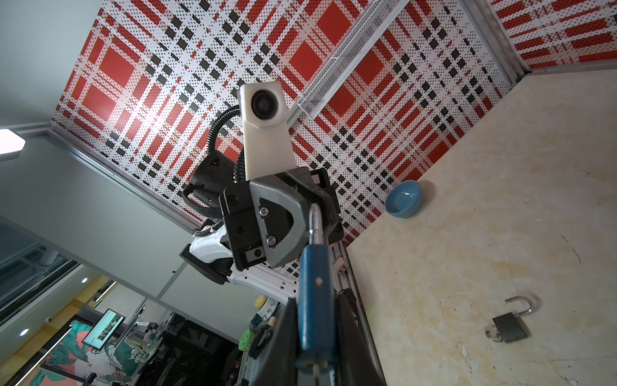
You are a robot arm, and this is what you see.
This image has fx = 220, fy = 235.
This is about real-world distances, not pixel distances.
I'm wondering how far the spot at pixel 358,122 is from the spot at pixel 513,174. Roughly is fine. Answer in a sentence.
The direct distance between the spot at pixel 513,174 and the spot at pixel 358,122 works out to 0.40 m.
Say how far the spot at pixel 230,236 is from the spot at pixel 99,258. Roughly is fine. Answer in a sentence.
The distance separating the spot at pixel 230,236 and the spot at pixel 99,258 is roughly 0.99 m.
camera to the spot at pixel 401,370 distance pls
Roughly is fine. Answer in a sentence.
The picture puts the spot at pixel 401,370 at a depth of 0.40 m.
which one closer to camera, the spot at pixel 230,236 or the spot at pixel 99,258? Answer in a sentence.
For the spot at pixel 230,236 versus the spot at pixel 99,258, closer to the camera is the spot at pixel 230,236.
What is the distance between the camera and the spot at pixel 555,262? Roughly is fine. Answer in a sentence.
Along the camera's viewing axis, the spot at pixel 555,262 is 0.33 m out.
